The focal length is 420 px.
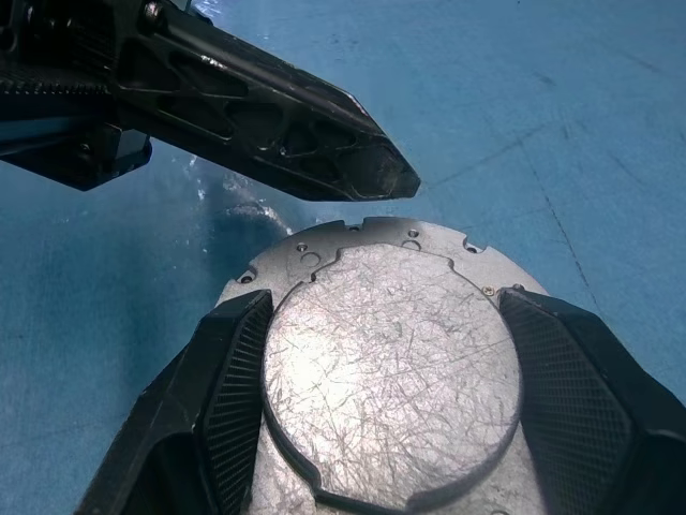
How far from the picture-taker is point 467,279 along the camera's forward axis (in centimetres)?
10.5

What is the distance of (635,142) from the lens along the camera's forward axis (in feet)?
0.673

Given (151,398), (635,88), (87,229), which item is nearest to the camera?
(151,398)

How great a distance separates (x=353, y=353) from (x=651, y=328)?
4.94 inches

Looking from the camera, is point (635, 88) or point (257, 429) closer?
point (257, 429)

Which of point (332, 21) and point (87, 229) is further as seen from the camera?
point (332, 21)

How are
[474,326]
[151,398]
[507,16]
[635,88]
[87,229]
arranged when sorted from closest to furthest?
[151,398]
[474,326]
[87,229]
[635,88]
[507,16]

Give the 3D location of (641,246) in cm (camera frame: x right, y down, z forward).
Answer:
(12.5, -0.5, 17.0)

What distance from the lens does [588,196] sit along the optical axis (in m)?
0.184

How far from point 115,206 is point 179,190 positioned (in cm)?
2.5

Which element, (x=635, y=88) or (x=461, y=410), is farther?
(x=635, y=88)

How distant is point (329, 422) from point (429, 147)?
0.496 feet

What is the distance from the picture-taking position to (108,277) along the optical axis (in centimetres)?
15.1

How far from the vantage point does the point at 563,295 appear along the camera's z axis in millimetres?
156

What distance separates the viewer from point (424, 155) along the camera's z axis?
7.65 inches

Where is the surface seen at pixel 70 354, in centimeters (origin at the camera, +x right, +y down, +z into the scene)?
(-8.5, 3.1, 13.4)

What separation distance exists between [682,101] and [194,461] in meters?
0.287

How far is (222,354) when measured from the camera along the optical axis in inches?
2.85

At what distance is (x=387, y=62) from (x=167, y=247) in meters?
0.158

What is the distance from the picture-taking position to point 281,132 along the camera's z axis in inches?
3.77

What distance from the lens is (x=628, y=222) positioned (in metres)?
0.177

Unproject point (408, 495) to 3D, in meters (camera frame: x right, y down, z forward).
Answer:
(0.012, 0.040, 0.071)
